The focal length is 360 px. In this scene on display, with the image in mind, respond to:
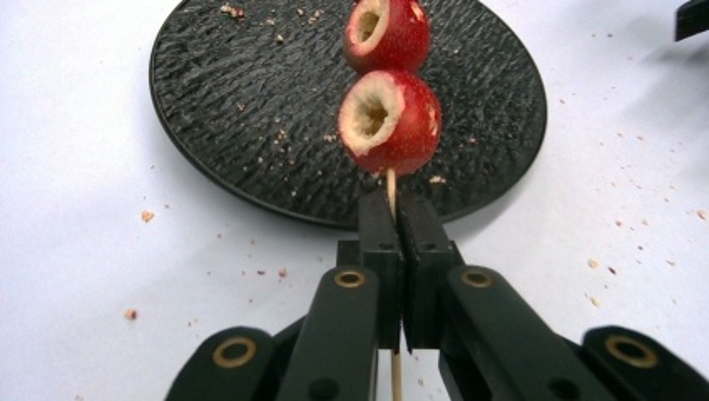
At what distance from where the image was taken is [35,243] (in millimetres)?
147

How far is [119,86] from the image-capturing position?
0.194m

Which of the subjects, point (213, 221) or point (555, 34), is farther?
point (555, 34)

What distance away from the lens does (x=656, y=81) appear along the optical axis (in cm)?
25.7

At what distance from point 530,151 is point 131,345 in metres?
0.191

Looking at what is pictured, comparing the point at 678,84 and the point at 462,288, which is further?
the point at 678,84

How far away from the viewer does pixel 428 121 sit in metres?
0.091

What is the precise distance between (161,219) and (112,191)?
0.027 m

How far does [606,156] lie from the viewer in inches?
8.39

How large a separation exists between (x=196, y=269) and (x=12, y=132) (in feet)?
0.381

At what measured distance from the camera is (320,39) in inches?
8.58

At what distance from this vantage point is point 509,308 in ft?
0.206

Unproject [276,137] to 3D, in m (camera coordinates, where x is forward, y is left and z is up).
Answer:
(0.173, 0.037, 0.030)

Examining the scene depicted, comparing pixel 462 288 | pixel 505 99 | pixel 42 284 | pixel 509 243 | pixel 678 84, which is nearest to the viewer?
pixel 462 288

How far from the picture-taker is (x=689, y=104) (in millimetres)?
248

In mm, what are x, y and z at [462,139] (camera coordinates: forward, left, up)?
(187, -55, 32)

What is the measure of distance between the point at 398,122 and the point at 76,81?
0.195 m
